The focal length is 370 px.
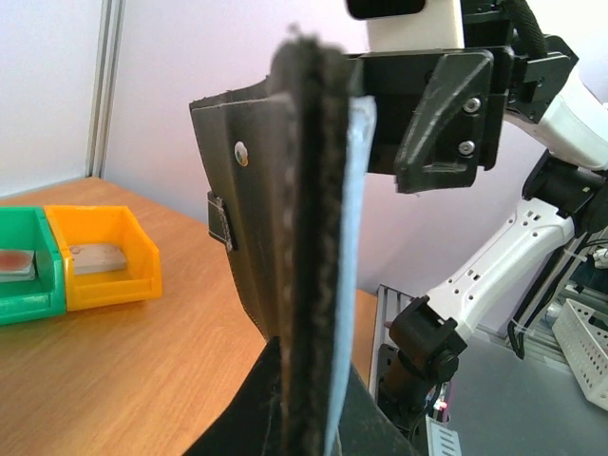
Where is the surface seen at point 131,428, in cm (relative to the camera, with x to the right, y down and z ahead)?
(-17.2, 20.7, 37.5)

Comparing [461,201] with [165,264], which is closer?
[165,264]

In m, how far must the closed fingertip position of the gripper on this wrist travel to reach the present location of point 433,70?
0.153

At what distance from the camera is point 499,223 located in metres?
0.712

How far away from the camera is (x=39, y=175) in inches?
29.86

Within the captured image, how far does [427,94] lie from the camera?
15.8 centimetres

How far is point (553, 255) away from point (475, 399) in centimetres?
32.5

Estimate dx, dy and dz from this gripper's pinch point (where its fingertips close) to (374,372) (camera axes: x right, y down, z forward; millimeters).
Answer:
(110, 188, 461)

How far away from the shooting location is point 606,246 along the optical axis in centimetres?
65.8

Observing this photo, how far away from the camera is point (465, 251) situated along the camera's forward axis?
2.448ft

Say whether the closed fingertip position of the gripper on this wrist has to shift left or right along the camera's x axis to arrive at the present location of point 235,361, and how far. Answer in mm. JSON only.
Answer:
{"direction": "left", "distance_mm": 89}

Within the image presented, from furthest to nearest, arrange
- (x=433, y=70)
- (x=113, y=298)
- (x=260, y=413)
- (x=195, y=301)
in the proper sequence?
(x=195, y=301)
(x=113, y=298)
(x=433, y=70)
(x=260, y=413)

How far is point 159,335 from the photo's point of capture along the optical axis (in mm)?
496

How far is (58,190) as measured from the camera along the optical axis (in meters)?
0.759

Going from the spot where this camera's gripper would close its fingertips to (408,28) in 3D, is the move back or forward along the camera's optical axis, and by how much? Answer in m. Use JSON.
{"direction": "forward", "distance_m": 0.095}

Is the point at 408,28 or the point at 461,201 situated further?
the point at 461,201

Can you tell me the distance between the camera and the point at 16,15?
599mm

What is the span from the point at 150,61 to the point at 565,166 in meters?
0.765

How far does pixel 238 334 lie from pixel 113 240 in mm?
268

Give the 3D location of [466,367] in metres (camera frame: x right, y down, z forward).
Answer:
(0.290, 0.248, 0.645)

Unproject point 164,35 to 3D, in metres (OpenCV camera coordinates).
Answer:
(-0.277, -0.386, 0.751)

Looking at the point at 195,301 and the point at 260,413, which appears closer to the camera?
the point at 260,413

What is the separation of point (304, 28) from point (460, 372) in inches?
26.32

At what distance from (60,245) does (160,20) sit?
1.699 ft

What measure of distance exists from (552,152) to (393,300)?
0.449 meters

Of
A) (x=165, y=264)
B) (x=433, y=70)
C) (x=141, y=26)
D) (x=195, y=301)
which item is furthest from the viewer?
(x=141, y=26)

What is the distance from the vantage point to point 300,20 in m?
0.678
